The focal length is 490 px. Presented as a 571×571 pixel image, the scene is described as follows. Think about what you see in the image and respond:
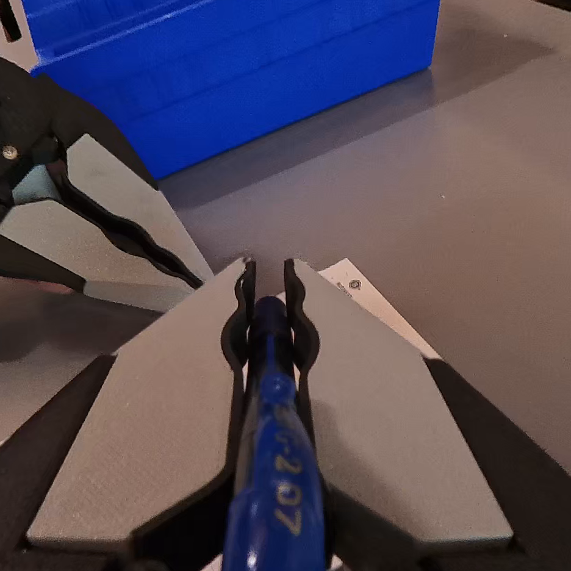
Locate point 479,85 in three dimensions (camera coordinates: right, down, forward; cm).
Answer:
(13.9, -14.2, 36.5)

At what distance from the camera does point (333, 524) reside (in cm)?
6.9

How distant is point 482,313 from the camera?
235mm

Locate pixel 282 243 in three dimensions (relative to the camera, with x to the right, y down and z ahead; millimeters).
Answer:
(-3, -24, 294)

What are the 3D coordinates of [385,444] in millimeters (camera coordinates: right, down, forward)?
(16, 25, 76)

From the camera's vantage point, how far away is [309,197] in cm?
31.8

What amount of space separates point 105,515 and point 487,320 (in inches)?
8.09

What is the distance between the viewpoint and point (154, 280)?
221 millimetres

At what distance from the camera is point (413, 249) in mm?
271

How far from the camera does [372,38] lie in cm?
35.4

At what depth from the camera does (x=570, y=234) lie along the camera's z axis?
257 mm

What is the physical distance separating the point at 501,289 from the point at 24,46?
2.149 feet

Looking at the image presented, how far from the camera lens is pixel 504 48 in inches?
15.50

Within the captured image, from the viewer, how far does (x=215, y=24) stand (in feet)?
0.99
